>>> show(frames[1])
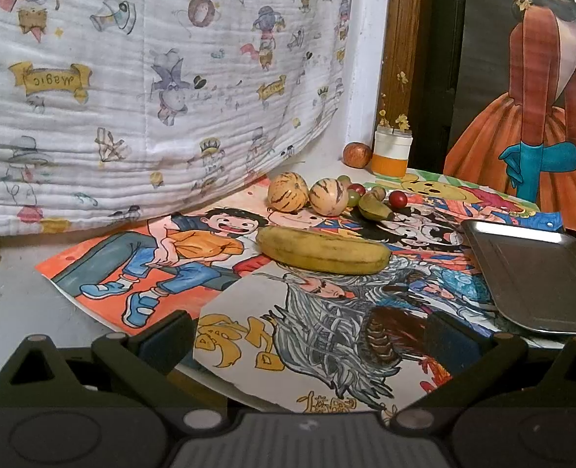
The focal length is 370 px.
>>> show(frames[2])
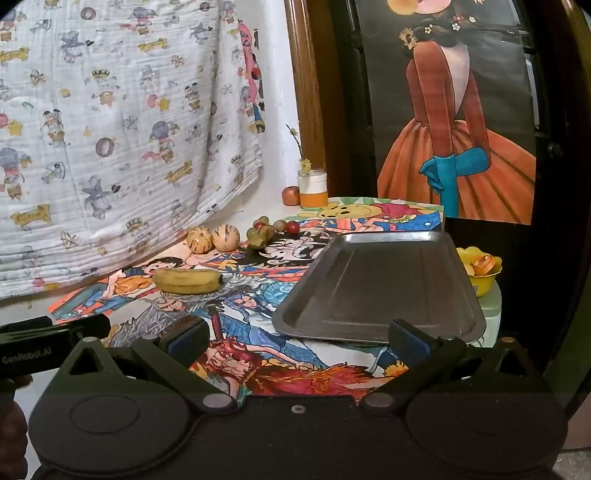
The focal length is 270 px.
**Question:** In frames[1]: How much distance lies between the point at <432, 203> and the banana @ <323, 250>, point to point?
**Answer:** I'd say 33.2 centimetres.

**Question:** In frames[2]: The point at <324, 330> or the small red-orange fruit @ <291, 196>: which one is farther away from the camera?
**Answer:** I think the small red-orange fruit @ <291, 196>.

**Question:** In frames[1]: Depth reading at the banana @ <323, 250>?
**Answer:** Approximately 32.1 centimetres.

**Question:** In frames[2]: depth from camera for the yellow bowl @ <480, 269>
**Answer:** Around 65.3 centimetres.

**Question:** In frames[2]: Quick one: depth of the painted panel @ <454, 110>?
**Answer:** It's 71.3 centimetres away.

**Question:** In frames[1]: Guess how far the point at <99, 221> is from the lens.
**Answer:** Close to 29.6 centimetres.

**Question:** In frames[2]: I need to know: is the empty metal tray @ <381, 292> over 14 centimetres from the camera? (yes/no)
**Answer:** Yes.

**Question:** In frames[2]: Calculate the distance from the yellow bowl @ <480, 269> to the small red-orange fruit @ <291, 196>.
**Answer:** Looks like 59.2 centimetres.

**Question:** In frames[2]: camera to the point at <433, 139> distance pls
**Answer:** The depth is 79.1 centimetres.

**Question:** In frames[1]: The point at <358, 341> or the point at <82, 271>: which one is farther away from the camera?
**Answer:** The point at <82, 271> is farther.

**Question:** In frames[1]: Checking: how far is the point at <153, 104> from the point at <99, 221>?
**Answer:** I get 11.7 centimetres.

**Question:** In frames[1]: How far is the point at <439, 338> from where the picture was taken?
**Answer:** I'd estimate 12.5 centimetres.

